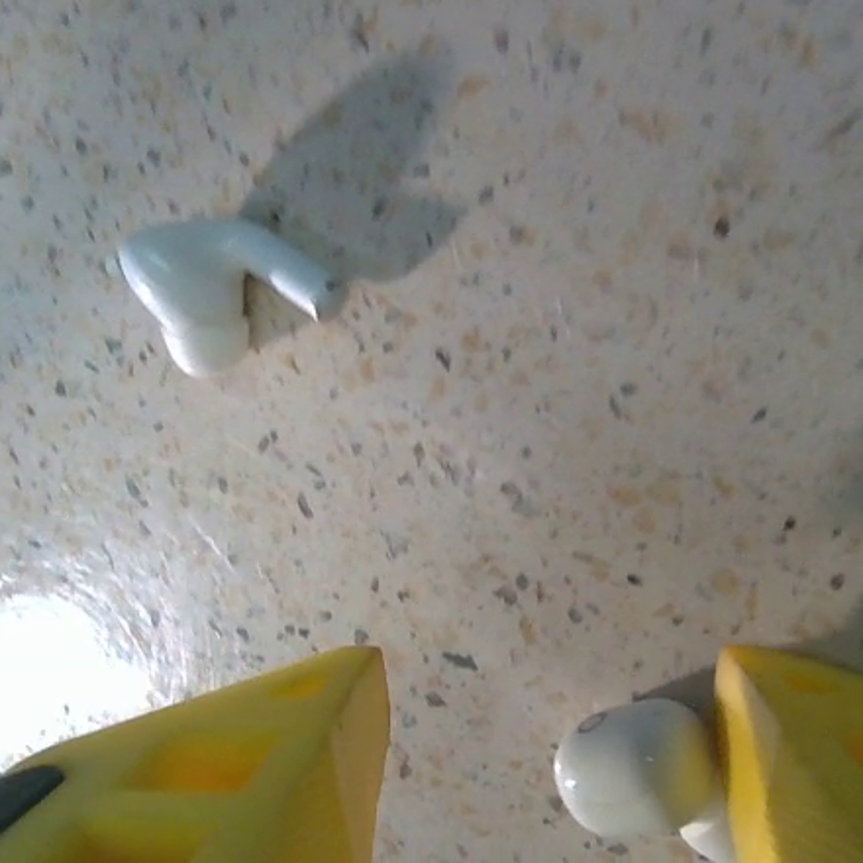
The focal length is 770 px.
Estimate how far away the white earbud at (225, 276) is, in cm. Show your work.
Actual size ≈ 2.1 cm
Opposite edges: (156, 314), (287, 244)
Size in pixels = √((287 − 156)² + (314 − 244)²) = 149 px
Distance = focal length × actual size ÷ size in pixels = 770 × 2.1 ÷ 149 = 10.9 cm
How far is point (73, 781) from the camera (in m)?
0.06
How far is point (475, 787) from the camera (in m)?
0.12
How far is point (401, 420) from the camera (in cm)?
11.0
